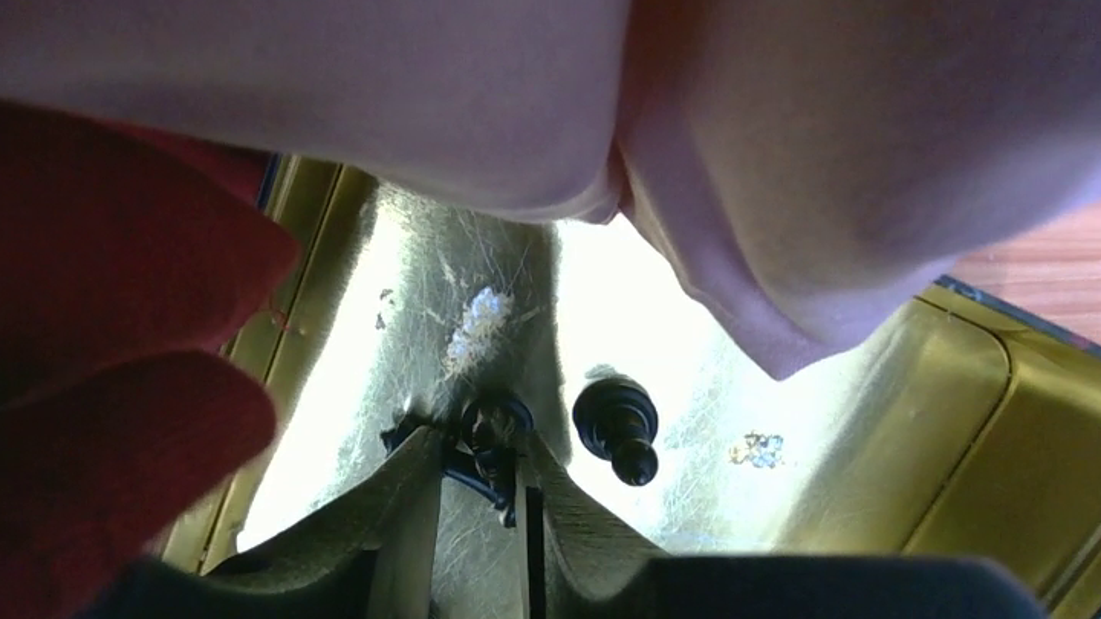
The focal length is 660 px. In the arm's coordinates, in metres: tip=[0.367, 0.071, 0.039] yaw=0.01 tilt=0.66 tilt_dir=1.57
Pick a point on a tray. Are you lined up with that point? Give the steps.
Tray: pixel (1025, 454)
Going straight down, the gripper lands at: (479, 424)
Offset right in the image ≈ 0.126 m
Offset up in the image ≈ -0.002 m
Image right, in the arm's axes = (cos(yaw), sin(yaw)) = (cos(0.01), sin(0.01)) = (1.000, 0.010)
Image up, in the arm's axes = (-sin(yaw), cos(yaw)) = (-0.010, 1.000)
Move = offset right * image right + offset up * image up = 0.126 * (1.000, 0.010) + (-0.002) * (-0.010, 1.000) = (0.126, -0.001) m
Target = tip + move = (0.367, 0.071) + (0.126, -0.001) = (0.493, 0.070) m
Distance to move = sqrt(0.126^2 + (-0.001)^2) = 0.126 m
Lined up (within 0.02 m)? 0.126 >= 0.02, so no
